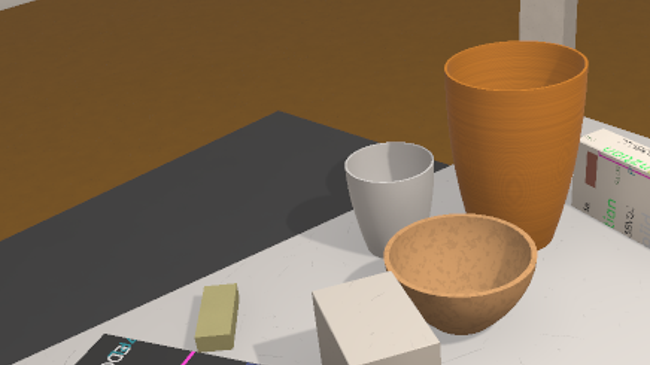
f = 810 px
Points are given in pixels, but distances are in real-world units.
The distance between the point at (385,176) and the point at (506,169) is 10.5cm.
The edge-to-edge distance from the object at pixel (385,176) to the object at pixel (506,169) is 1.3cm.
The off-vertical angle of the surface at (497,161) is 5 deg.
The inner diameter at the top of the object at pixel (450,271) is 8.4cm.
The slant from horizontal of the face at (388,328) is 0 deg.
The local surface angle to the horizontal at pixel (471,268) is 55 deg.
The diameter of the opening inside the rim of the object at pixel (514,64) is 8.6cm.
